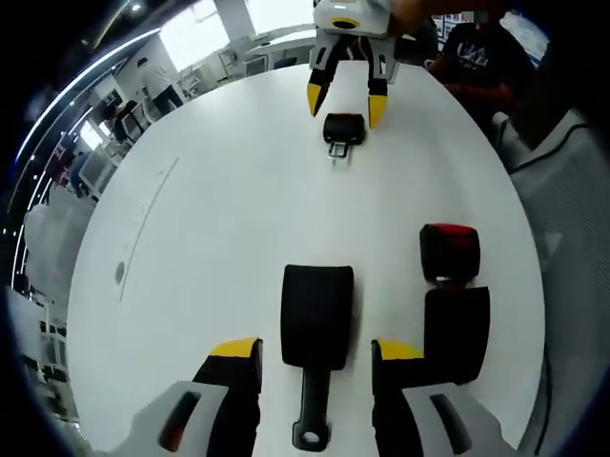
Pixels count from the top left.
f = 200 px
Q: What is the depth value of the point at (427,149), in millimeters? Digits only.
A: 215
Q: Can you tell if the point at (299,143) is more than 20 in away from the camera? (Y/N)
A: N
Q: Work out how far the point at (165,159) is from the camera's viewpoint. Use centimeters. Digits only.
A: 35.6
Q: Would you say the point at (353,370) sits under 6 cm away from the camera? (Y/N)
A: N
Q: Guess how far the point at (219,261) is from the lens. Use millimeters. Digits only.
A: 199
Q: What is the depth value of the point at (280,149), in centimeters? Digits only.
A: 25.8
